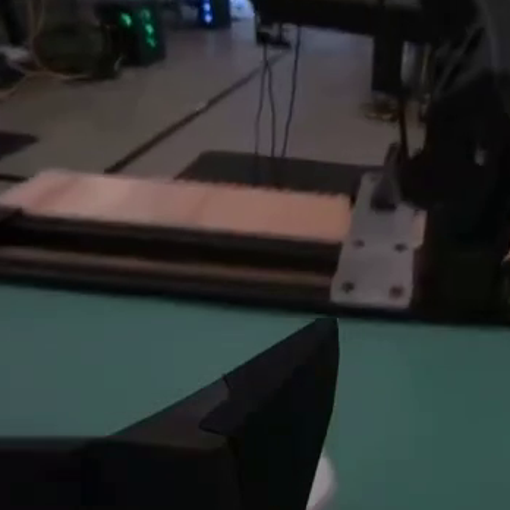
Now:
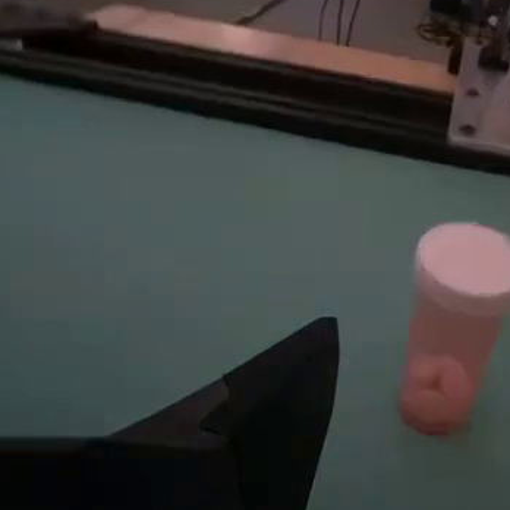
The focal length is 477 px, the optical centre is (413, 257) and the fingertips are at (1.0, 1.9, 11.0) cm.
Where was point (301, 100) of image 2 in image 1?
[207, 267]
